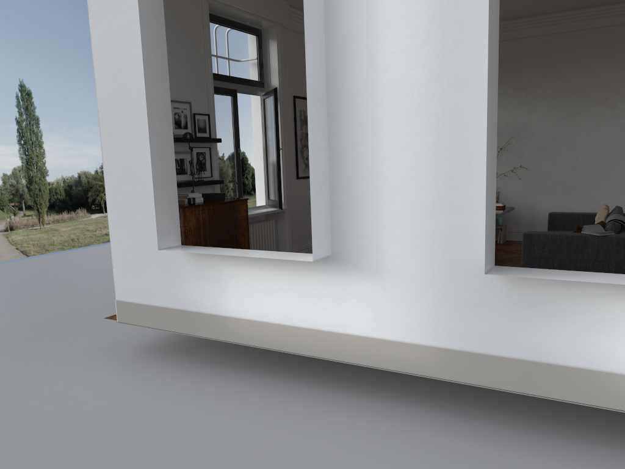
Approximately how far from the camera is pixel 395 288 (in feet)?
13.6

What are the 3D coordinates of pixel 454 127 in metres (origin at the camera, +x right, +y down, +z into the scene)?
(0.98, -0.82, 3.72)

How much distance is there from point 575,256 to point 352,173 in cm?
377

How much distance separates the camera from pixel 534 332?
366cm

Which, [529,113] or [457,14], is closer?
[457,14]

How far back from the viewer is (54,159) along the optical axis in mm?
8739

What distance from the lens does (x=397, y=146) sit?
3.95m

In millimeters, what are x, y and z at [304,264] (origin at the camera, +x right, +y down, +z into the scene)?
(-64, 148, 4513)

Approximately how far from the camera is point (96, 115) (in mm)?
9372

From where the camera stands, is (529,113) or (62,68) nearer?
(62,68)

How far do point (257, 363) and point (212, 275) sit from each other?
113cm

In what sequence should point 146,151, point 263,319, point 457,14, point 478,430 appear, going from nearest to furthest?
point 457,14 < point 478,430 < point 263,319 < point 146,151

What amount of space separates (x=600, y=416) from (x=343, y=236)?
8.00ft

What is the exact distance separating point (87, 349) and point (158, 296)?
1.41 metres

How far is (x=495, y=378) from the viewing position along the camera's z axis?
3845 mm

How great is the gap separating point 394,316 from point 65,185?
687cm

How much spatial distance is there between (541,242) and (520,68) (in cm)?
448

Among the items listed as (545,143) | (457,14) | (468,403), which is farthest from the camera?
(545,143)

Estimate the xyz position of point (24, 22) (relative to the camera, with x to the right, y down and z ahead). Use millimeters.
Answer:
(-4360, -3383, 8199)

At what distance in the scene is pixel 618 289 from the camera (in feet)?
11.1

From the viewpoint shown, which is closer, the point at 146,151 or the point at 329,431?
the point at 329,431

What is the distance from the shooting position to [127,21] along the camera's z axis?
16.7ft

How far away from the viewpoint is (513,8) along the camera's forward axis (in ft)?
29.3
